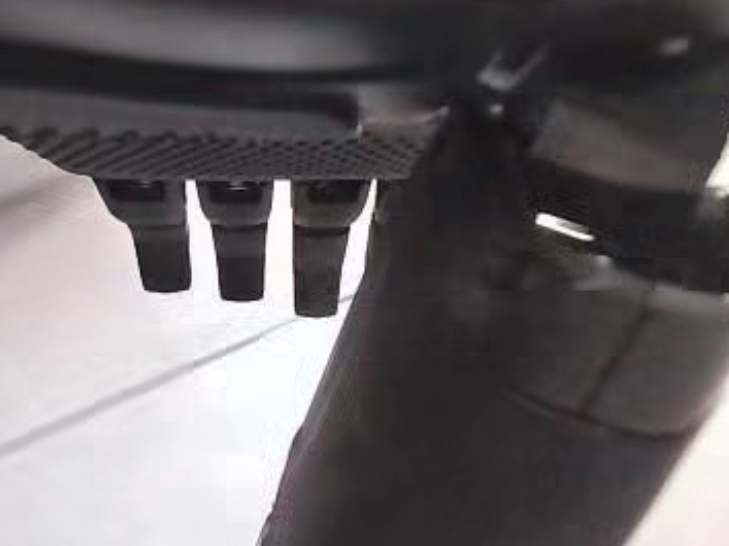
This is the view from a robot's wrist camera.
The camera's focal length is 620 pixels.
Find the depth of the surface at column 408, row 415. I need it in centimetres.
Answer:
6.1 cm, roughly.
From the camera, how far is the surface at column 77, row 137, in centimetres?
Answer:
7.1 cm from the camera.
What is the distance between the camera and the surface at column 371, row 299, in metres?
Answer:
The depth is 0.064 m.
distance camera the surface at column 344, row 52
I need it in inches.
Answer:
Somewhere near 2.1 in.
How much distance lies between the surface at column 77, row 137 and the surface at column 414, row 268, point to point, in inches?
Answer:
Best guess: 1.7 in.
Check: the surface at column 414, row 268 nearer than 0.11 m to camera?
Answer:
yes
